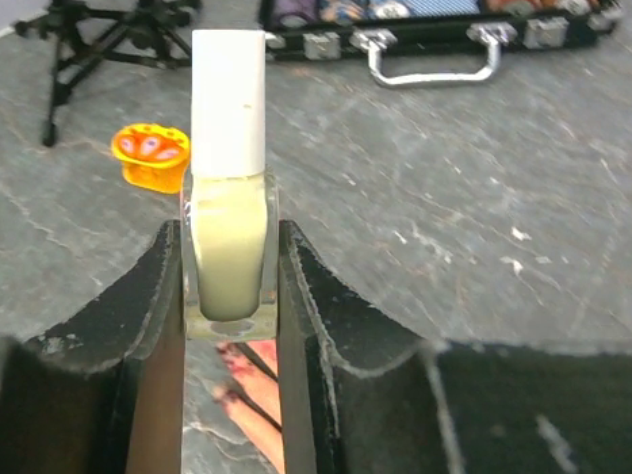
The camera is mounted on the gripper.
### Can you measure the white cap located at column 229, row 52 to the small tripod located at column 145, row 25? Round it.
Roughly 15 inches

